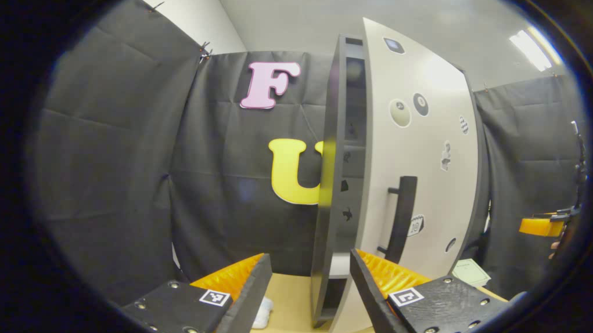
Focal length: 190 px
How far from the camera would you say pixel (214,63) is in m?
Answer: The distance from the camera to pixel (214,63) is 0.872 meters.
Estimate the distance between the camera and pixel (234,42). Use m.
Answer: Looking through the camera, pixel (234,42) is about 1.629 meters away.
Seen from the camera, which is farther off, pixel (348,210) or pixel (345,46)?
Answer: Ranking pixel (348,210) and pixel (345,46) by depth, the farther comes out as pixel (348,210).
